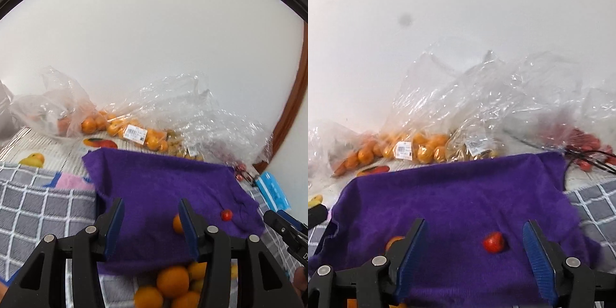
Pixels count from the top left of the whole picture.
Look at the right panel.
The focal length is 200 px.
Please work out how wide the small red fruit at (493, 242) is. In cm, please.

2.4

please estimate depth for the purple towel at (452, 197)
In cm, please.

29.7

